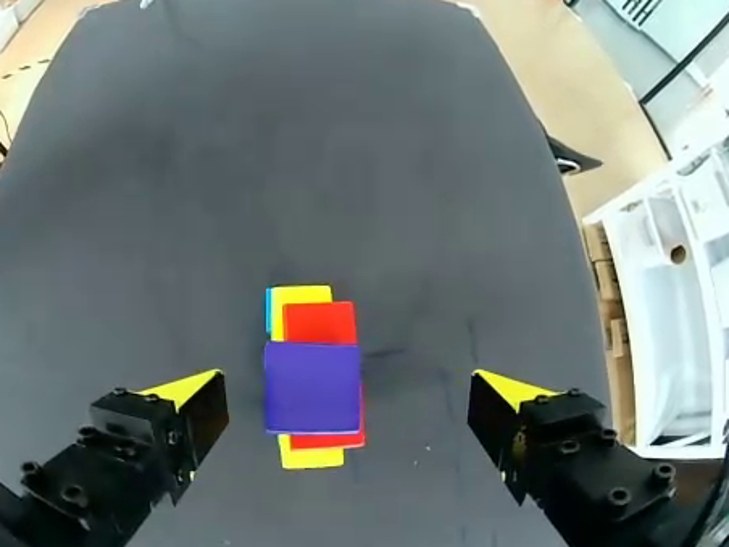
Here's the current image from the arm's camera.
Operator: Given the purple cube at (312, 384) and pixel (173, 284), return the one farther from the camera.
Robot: pixel (173, 284)
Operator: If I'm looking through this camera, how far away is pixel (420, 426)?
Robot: 24.6 centimeters
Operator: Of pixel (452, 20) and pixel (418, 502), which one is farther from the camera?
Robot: pixel (452, 20)
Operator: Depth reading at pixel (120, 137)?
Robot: 25.3 centimeters
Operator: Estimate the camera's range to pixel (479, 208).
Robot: 31.6 centimeters
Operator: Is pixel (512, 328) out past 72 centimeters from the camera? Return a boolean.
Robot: false
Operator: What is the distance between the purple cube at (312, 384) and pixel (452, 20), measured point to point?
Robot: 55.9 centimeters
